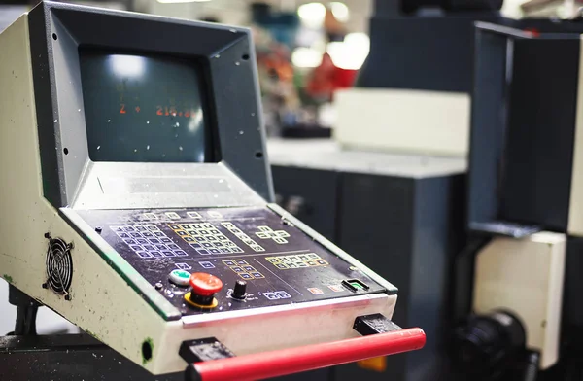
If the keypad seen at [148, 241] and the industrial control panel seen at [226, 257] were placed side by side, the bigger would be the industrial control panel.
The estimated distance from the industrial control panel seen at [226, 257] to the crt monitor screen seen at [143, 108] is 0.30 meters.
